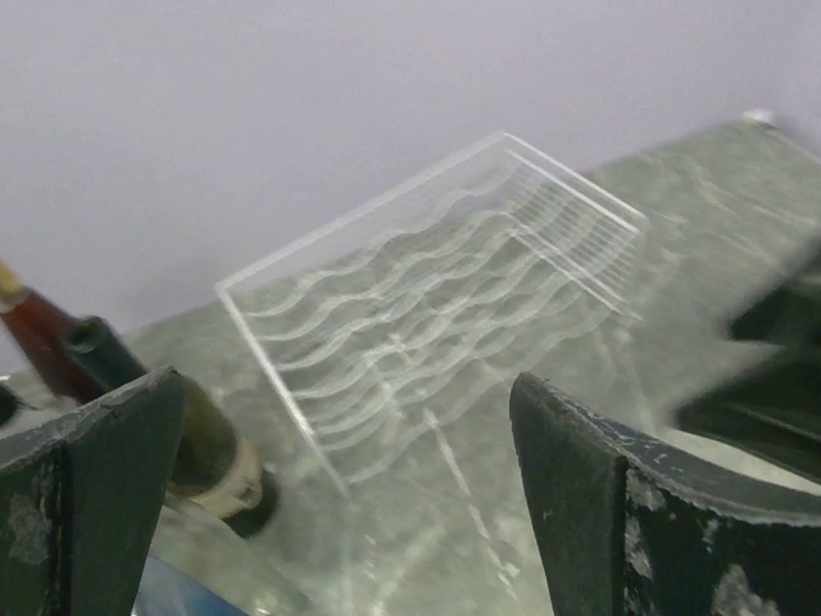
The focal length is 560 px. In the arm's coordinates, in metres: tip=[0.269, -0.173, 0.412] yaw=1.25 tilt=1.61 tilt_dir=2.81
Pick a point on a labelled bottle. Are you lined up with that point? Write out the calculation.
Labelled bottle: pixel (36, 321)
Spot straight below the gripper: below the image
Gap right in the image ≈ -0.296 m
Gap up in the image ≈ 0.202 m
Image right, in the arm's axes = (cos(yaw), sin(yaw)) = (cos(1.25), sin(1.25)) = (0.315, 0.949)
Image up, in the arm's axes = (-sin(yaw), cos(yaw)) = (-0.949, 0.315)
Move = gap right × image right + gap up × image up = -0.296 × (0.315, 0.949) + 0.202 × (-0.949, 0.315) = (-0.285, -0.217) m
Target = tip + move = (0.269, -0.173) + (-0.285, -0.217) = (-0.016, -0.390) m
Distance to move = √((-0.285)² + (-0.217)²) = 0.358 m
Lined up (within 0.02 m)? 0.358 ≥ 0.02, so no
